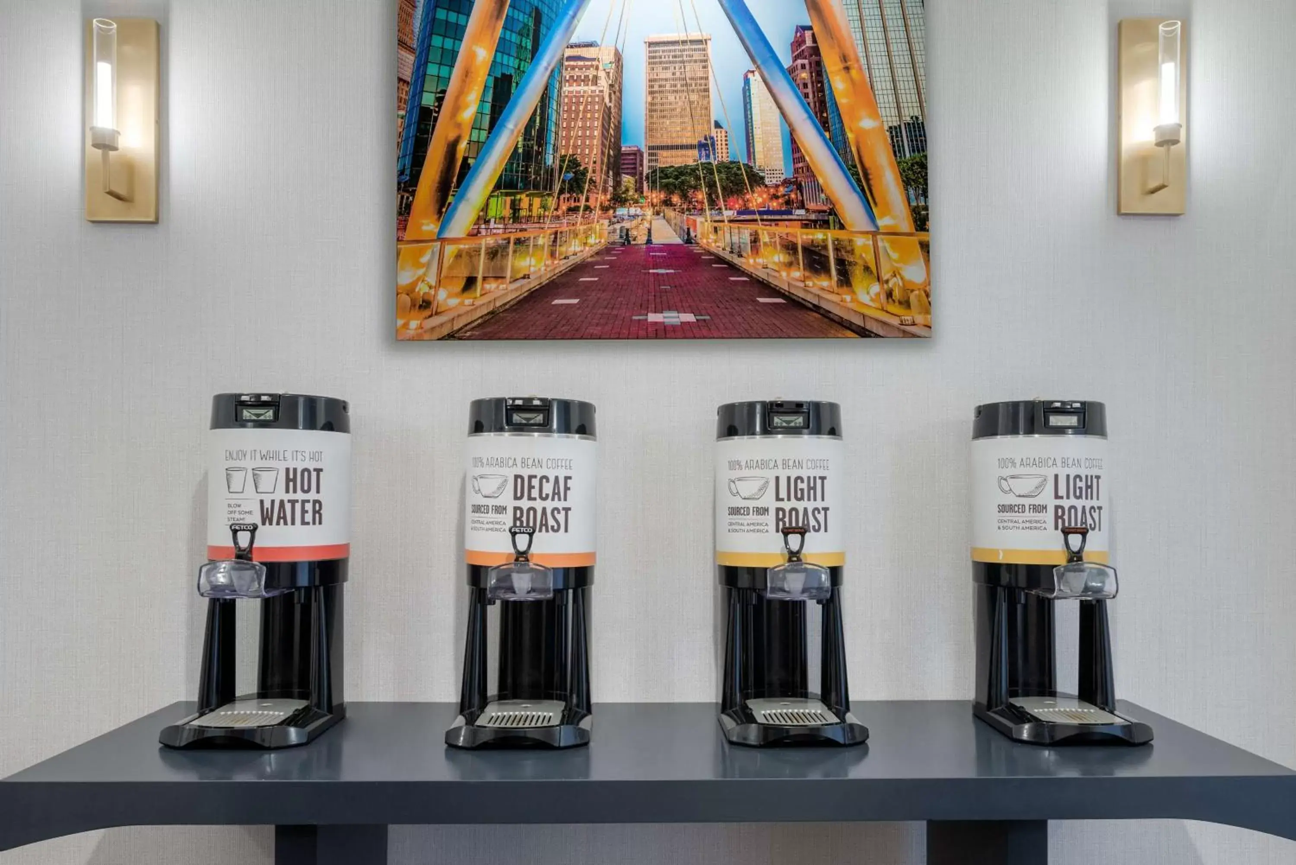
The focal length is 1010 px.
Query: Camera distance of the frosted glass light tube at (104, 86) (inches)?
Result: Around 68.3 in.
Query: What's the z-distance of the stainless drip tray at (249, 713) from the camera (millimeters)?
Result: Roughly 1501 mm.
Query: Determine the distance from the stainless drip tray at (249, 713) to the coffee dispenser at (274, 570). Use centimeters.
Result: My estimate is 21.6 cm.
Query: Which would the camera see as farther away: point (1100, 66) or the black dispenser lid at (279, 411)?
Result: Point (1100, 66), by depth.
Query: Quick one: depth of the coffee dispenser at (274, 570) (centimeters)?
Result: The depth is 150.4 cm.
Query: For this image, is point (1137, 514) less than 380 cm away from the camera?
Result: yes
